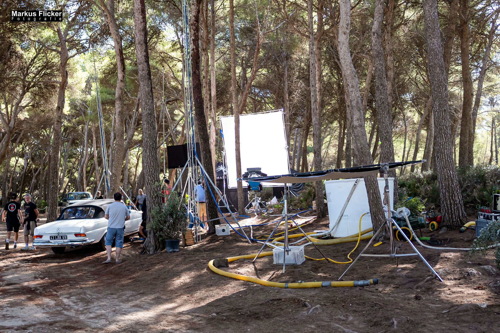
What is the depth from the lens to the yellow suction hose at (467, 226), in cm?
851.6
